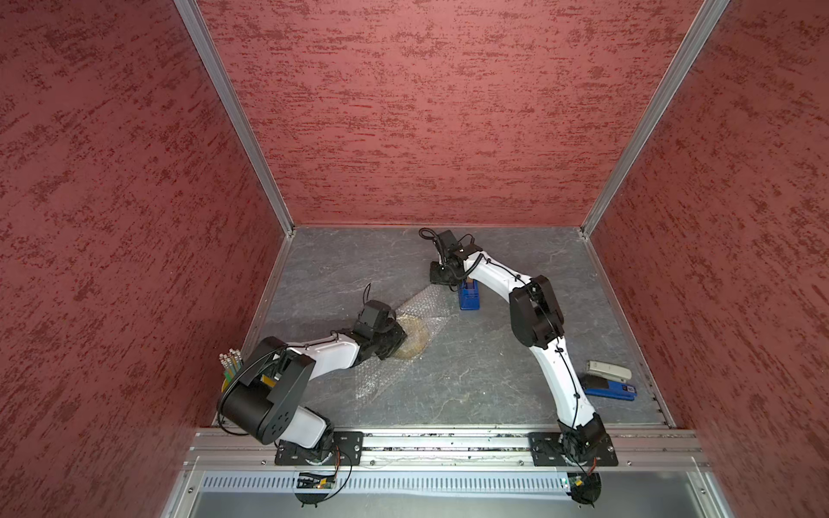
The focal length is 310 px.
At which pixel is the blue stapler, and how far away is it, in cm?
(615, 390), 81.9 cm
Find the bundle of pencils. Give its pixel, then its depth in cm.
(231, 361), 71.5 cm
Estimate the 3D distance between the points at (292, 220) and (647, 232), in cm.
124.6
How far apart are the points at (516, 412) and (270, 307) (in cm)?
80.5
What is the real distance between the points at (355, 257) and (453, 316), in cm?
42.5
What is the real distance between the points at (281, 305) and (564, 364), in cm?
84.7
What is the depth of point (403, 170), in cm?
106.1
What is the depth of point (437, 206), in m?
1.186
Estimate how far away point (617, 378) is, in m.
0.851
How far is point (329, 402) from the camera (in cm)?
82.9
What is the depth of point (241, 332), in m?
0.979
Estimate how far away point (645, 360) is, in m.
0.953
